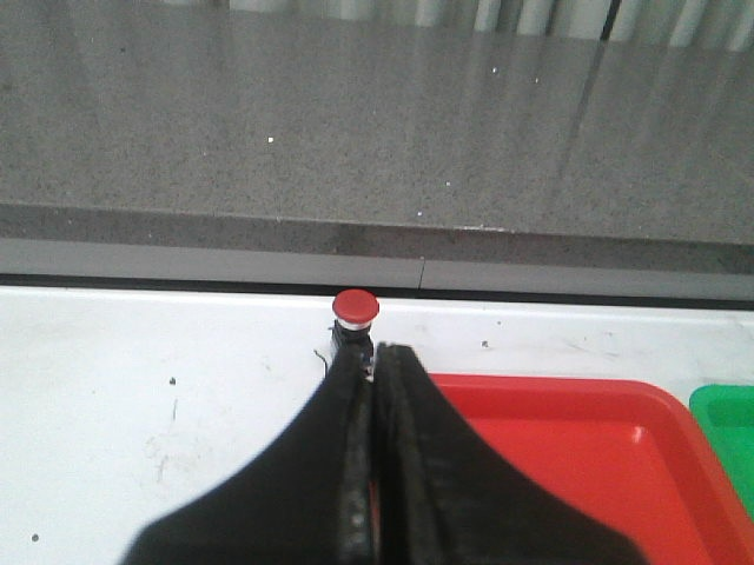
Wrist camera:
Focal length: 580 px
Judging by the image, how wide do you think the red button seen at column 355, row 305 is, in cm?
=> The width of the red button seen at column 355, row 305 is 3.3 cm.
